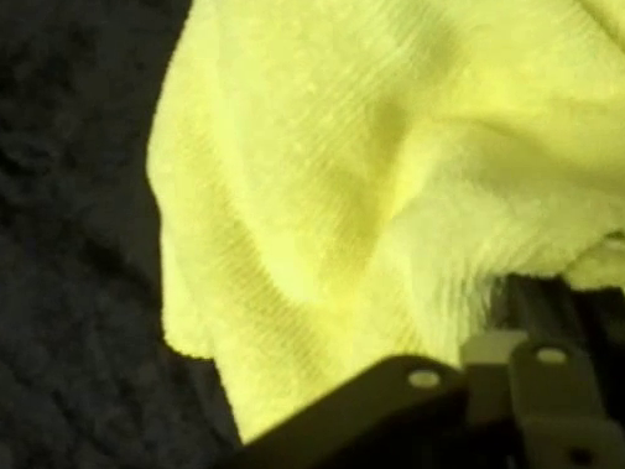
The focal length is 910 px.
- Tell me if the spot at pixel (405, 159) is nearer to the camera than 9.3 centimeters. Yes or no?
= no
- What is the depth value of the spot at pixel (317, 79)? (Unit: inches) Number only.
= 7.1
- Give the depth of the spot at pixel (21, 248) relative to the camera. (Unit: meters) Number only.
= 0.274
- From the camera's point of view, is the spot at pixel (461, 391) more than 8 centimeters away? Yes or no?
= yes
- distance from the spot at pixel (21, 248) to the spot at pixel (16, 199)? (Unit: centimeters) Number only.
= 1.5
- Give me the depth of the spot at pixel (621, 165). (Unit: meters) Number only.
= 0.160
